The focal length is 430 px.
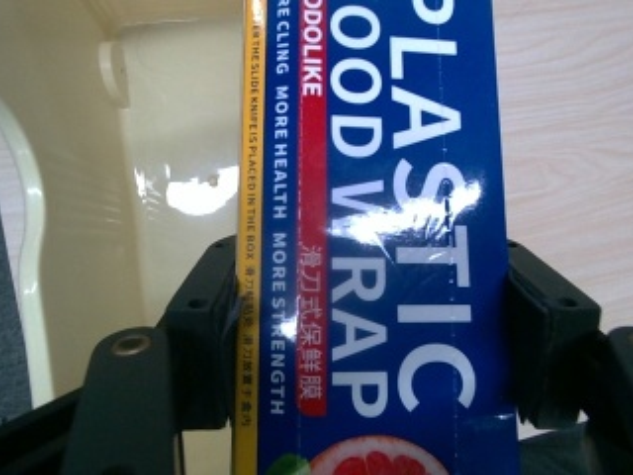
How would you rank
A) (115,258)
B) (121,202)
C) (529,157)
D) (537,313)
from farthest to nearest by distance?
(529,157)
(121,202)
(115,258)
(537,313)

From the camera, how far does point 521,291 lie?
0.265 ft

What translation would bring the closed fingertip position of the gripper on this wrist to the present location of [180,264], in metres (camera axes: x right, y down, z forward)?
(-0.125, 0.015, 0.251)

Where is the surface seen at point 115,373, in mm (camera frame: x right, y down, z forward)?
(-29, 19, 61)

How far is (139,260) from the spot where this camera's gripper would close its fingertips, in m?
0.288

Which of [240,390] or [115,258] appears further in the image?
[115,258]

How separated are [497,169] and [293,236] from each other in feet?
0.149

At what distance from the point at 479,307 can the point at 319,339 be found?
3.2cm

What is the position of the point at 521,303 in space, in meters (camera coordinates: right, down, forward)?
(0.039, 0.013, 0.081)

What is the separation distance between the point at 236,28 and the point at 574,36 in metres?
0.332

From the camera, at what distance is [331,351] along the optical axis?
82 mm

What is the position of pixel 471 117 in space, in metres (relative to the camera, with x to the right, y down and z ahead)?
(0.033, -0.026, 0.092)

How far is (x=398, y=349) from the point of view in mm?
82

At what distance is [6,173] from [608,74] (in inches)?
22.31

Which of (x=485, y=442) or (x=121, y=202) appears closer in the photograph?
(x=485, y=442)

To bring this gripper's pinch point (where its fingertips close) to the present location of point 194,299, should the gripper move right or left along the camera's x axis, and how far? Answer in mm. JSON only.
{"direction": "left", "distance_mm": 31}

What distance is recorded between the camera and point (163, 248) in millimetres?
362

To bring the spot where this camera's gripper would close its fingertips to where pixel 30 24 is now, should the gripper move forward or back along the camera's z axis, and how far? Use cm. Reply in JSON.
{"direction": "forward", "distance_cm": 13.2}

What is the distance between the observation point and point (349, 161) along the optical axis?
3.49 inches

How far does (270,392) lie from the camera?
0.080 metres

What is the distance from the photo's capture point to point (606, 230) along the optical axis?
0.424m

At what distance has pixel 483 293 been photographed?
0.281 feet

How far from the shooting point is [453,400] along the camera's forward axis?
0.081 metres

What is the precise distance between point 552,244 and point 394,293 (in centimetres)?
39.5

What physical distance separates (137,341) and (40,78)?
0.245 m

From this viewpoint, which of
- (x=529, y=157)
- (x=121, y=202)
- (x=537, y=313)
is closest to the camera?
(x=537, y=313)

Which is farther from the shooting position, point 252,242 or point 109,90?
point 109,90
